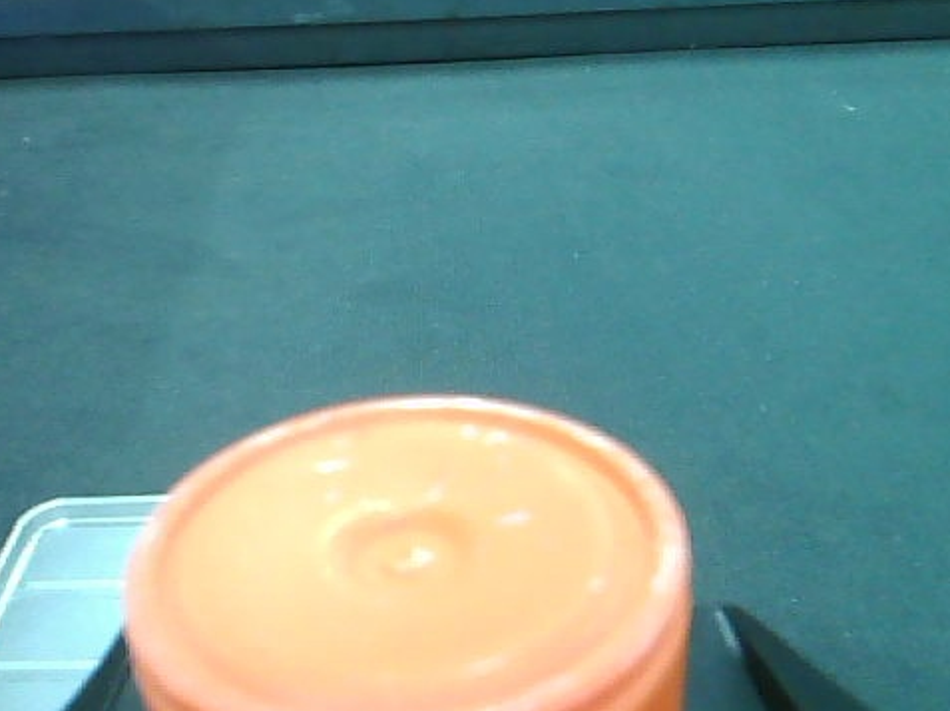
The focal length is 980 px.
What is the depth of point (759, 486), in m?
0.460
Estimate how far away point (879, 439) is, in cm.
48.4
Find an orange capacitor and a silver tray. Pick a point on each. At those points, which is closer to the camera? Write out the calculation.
Orange capacitor: at (413, 640), depth ~ 7.1 cm
Silver tray: at (4, 650), depth ~ 40.1 cm
Comparison: 7.1 < 40.1
Closer to the camera: orange capacitor
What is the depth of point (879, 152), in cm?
76.2
